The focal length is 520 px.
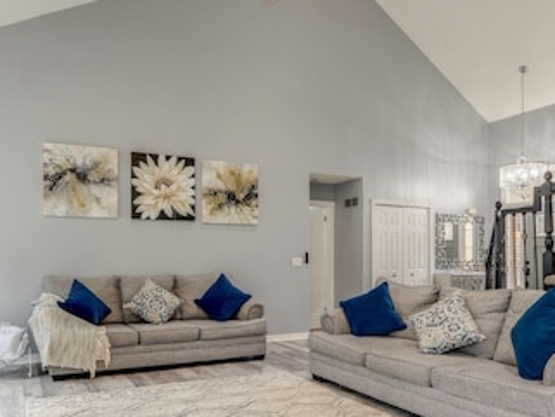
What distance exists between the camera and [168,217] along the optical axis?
18.9 feet

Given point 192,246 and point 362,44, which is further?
point 362,44

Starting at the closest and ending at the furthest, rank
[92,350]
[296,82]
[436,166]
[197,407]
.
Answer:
[197,407] → [92,350] → [296,82] → [436,166]

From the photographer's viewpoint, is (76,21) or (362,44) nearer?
(76,21)

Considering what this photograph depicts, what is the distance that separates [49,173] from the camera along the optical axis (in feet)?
16.9

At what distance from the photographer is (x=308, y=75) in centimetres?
690

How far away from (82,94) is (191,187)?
1.51 m

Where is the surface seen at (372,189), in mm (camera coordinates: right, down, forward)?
(1329, -252, 7389)

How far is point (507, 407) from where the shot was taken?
2739 millimetres

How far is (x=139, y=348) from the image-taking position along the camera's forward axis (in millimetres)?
4628

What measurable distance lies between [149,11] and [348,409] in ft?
15.4

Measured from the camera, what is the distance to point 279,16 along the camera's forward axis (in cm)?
673

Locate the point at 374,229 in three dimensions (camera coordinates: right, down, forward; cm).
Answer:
(135, 31, 736)

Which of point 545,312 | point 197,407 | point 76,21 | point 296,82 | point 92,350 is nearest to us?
point 545,312

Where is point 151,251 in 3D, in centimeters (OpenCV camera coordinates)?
(-141, 49, 565)

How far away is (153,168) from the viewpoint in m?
5.70

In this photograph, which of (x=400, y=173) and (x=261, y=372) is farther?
(x=400, y=173)

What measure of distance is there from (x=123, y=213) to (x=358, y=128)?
3.49m

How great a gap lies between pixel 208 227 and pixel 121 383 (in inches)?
88.3

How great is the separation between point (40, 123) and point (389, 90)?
477cm

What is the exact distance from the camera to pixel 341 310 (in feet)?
14.4

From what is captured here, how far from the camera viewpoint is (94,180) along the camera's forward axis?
537cm

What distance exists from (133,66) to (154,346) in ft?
10.0
